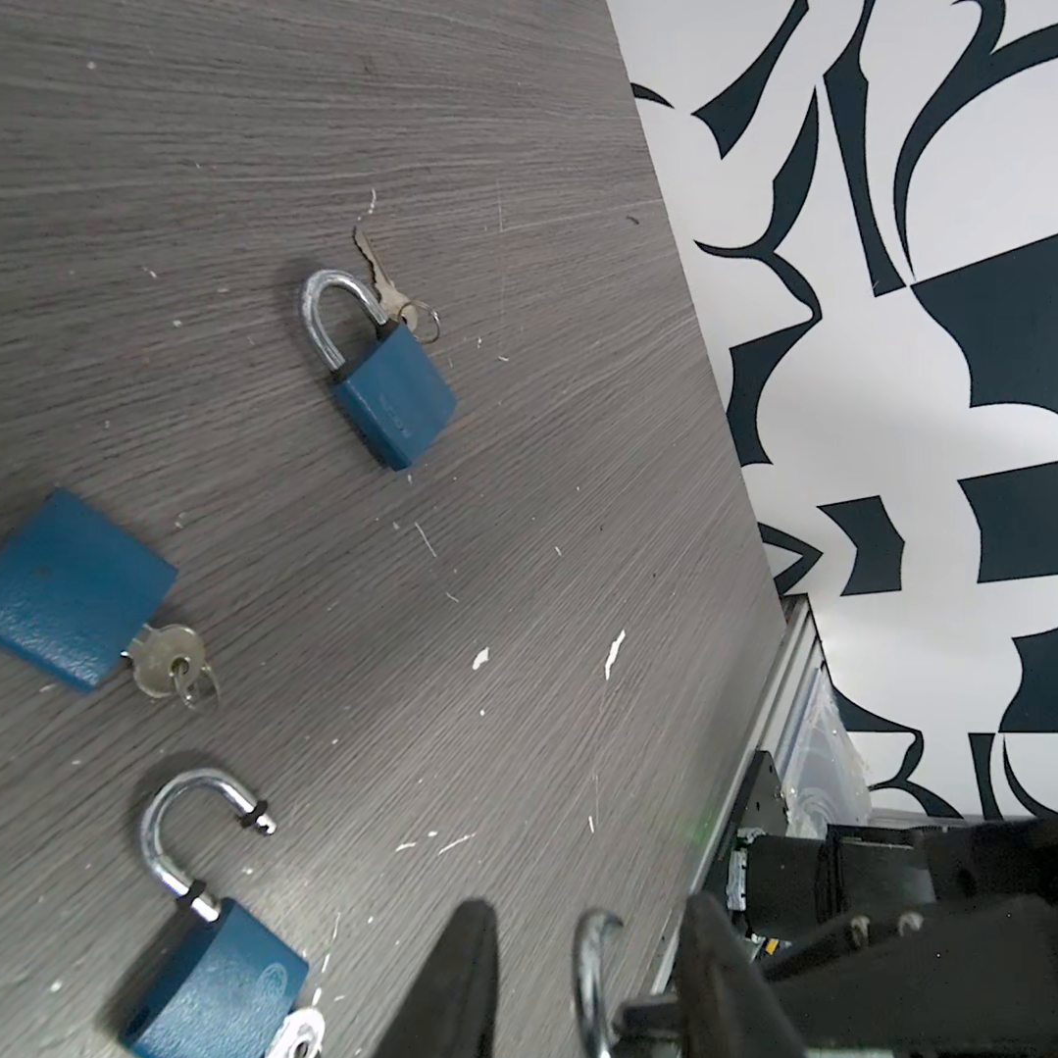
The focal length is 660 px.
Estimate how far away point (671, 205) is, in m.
0.60
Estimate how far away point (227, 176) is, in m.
0.23
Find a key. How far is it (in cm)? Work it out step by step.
Location: (168, 651)
Edge pixels: (157, 629), (183, 702)
Size in pixels = √((183 − 157)² + (702 − 629)²) = 77 px
True size ≈ 2.1 cm
Distance from the camera = focal length × true size ÷ size in pixels = 660 × 2.1 ÷ 77 = 18.0 cm
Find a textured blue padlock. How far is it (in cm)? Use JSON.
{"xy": [396, 398], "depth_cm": 25.9}
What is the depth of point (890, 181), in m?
0.52
